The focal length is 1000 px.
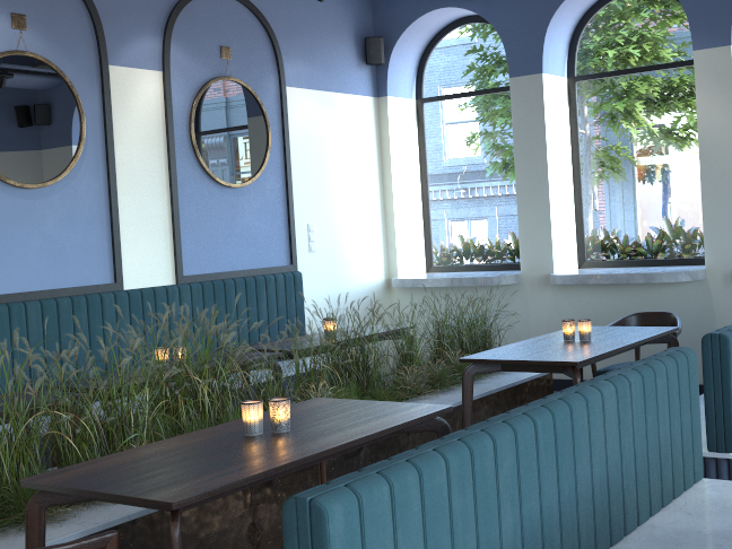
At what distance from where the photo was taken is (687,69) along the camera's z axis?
8.02 m

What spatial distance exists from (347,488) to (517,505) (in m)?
0.68

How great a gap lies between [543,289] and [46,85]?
4239 millimetres

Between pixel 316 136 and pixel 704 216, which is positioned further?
pixel 316 136

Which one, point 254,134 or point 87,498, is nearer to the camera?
point 87,498

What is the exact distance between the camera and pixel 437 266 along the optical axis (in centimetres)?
965

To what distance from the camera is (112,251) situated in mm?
6889

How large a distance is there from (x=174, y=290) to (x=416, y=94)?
11.7ft

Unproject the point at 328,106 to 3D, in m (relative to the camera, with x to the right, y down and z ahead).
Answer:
(-0.33, -1.46, 8.74)

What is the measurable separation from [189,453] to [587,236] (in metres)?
5.90

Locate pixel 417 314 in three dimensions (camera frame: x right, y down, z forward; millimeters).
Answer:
(476, 368, 9230)

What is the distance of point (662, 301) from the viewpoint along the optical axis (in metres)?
7.79

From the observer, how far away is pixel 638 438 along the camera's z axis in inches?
127

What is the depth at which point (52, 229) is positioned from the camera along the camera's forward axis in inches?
257

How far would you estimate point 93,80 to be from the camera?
678cm

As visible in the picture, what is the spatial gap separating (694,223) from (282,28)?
12.3ft

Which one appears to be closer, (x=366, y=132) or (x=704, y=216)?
(x=704, y=216)

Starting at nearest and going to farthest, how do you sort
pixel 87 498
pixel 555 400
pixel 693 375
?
1. pixel 555 400
2. pixel 87 498
3. pixel 693 375

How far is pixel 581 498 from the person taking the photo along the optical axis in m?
2.88

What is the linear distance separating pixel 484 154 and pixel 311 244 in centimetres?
192

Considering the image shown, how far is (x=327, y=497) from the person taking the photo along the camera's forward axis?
2012mm

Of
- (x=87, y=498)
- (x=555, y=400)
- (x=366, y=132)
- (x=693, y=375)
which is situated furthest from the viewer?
(x=366, y=132)

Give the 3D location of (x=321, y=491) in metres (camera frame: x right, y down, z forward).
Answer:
(-0.09, 0.44, 2.04)
